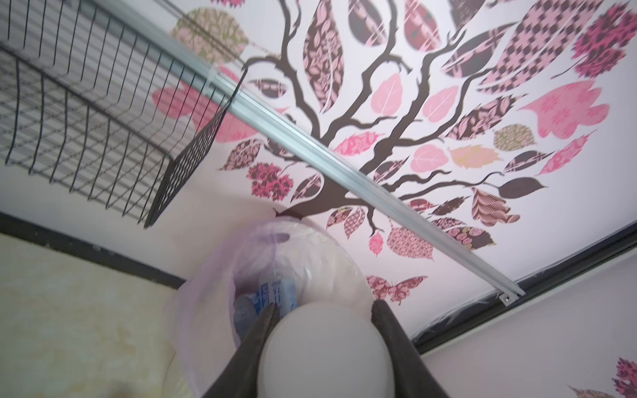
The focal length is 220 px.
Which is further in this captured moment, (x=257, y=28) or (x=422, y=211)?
(x=422, y=211)

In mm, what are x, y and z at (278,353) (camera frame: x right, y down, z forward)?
(-13, 45, 66)

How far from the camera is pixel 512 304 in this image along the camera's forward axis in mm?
617

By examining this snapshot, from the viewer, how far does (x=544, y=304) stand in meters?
0.578

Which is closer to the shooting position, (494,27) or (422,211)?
(494,27)

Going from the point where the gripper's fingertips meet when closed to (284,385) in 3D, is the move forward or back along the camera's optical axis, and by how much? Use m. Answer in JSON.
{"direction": "back", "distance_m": 0.034}

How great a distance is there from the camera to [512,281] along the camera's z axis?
58.3 centimetres

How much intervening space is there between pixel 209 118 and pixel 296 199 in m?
0.199

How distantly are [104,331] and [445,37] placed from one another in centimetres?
67.2

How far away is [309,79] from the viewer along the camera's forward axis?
1.044 feet

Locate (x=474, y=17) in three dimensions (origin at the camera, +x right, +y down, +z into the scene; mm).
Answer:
(195, -206, 284)

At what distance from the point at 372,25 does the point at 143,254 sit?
1.911 ft

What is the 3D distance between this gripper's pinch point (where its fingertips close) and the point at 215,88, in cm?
28.1

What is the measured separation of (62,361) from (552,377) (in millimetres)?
946

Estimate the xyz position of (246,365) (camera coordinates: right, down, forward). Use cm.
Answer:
(-2.1, 4.6, 6.2)

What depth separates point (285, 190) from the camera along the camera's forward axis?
428 mm

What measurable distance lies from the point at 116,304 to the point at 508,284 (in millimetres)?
860

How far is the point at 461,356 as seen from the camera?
0.664 meters

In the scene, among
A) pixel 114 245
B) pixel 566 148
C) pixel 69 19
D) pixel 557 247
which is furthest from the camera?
pixel 557 247

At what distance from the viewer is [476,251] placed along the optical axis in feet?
1.809

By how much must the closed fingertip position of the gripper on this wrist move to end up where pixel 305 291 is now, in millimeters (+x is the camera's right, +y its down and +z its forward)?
(-34, 145, 364)

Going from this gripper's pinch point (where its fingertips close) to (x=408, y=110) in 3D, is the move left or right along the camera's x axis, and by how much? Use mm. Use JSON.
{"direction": "right", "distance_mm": 136}

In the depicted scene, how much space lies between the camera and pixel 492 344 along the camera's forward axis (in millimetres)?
623

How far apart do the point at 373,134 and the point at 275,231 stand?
0.726 ft

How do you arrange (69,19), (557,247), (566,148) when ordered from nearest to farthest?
1. (69,19)
2. (566,148)
3. (557,247)

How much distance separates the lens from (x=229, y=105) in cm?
28.0

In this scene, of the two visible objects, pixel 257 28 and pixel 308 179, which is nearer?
pixel 257 28
